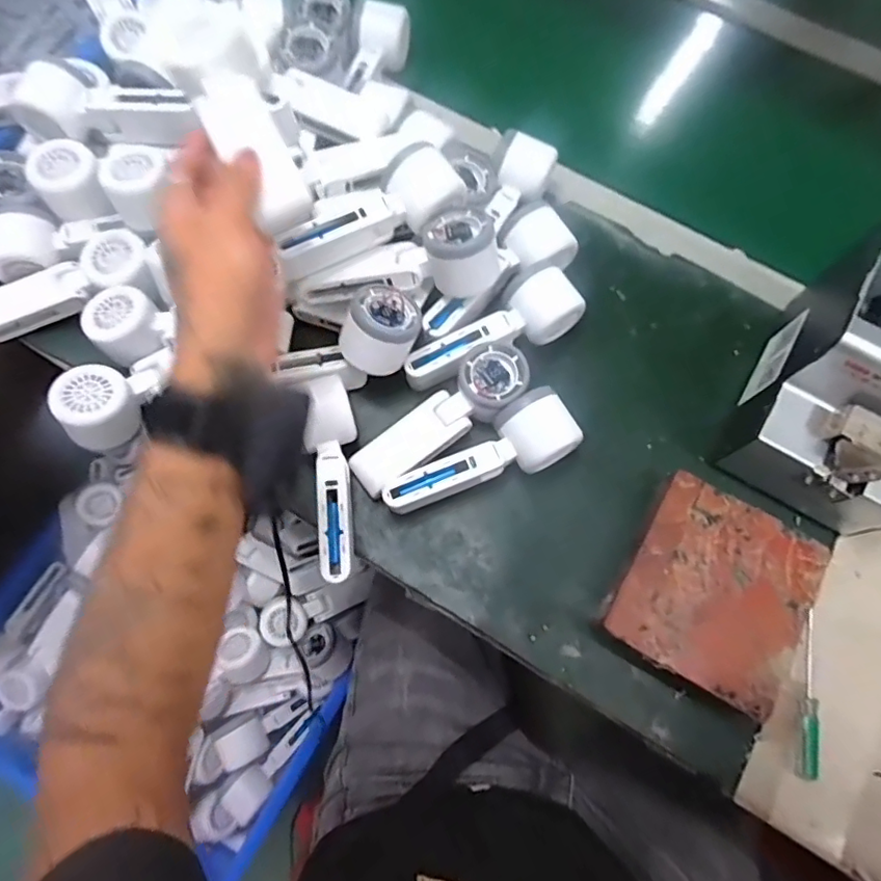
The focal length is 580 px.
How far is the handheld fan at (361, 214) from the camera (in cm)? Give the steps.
Opposite edges: (283, 269), (453, 167)
Real size across the view ≈ 16.7 cm
Size in the image = √((453 − 283)² + (269 − 167)²) = 198 px
Distance = focal length × real size ÷ size in the image = 580 × 16.7 ÷ 198 = 48.9 cm
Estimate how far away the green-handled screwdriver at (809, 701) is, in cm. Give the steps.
Opposite edges: (808, 608), (808, 780)
Real size across the view ≈ 13.5 cm
Size in the image = 780 − 608 = 172 px
Distance = focal length × real size ÷ size in the image = 580 × 13.5 ÷ 172 = 45.5 cm
